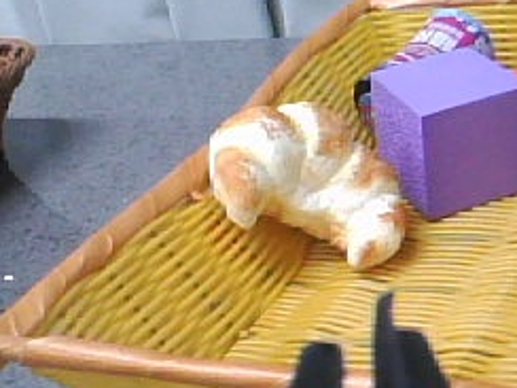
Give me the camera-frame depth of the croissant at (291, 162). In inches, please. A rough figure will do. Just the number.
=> 18
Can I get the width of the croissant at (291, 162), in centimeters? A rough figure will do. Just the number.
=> 6
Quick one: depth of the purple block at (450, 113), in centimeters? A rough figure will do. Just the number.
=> 49
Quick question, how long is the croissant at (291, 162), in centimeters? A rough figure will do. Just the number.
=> 10
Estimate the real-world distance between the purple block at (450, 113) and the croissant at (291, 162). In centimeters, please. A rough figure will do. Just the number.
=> 8
